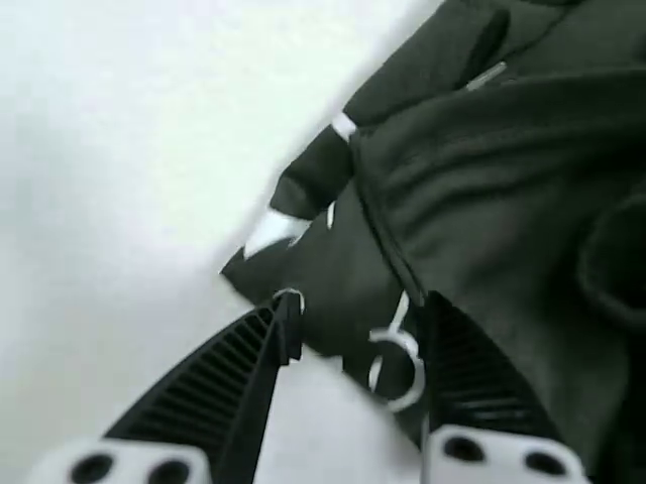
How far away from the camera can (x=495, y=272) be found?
0.135m

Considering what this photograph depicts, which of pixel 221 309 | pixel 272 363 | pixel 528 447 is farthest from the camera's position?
pixel 221 309

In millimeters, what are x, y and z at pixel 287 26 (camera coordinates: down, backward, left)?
(-55, -121, 7)

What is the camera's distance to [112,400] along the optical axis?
0.555ft

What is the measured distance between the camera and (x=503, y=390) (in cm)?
8.8

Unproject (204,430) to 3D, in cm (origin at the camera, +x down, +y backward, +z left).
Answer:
(3.5, -8.2, 1.9)

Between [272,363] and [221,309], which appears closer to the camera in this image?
[272,363]

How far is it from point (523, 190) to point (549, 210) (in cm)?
1.0

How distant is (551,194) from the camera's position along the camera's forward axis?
5.02 inches

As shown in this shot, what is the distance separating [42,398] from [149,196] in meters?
0.094

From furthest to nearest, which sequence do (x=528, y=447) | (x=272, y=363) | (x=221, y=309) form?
(x=221, y=309), (x=272, y=363), (x=528, y=447)

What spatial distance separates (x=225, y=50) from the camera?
123 mm

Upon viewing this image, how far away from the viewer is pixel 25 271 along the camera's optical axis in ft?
0.494

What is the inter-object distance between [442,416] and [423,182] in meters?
0.066

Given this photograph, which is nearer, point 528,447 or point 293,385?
point 528,447

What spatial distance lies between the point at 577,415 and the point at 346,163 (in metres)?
0.107

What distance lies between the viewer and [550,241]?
0.132 meters

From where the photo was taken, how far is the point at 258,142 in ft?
0.431

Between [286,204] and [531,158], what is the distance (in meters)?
0.068

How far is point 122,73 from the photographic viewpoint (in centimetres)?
12.5

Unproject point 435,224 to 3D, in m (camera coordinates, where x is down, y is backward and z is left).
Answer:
(-0.003, -0.131, -0.035)

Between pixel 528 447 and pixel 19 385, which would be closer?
pixel 528 447

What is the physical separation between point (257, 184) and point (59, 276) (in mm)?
74
